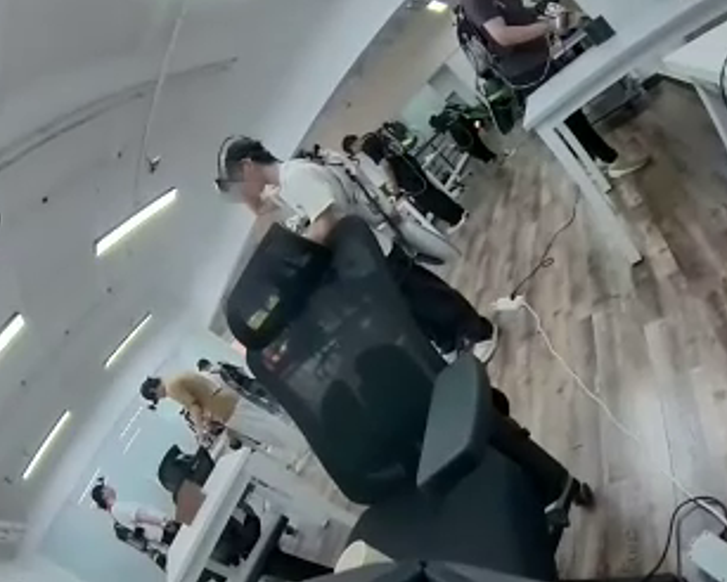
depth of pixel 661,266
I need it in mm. 1145 mm
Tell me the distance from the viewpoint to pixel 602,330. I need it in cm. 119.0 cm
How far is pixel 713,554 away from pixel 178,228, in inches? 220.5 in
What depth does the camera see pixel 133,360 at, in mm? 5004 mm
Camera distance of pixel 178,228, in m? 4.793 m
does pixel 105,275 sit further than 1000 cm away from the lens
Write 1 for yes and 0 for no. 0
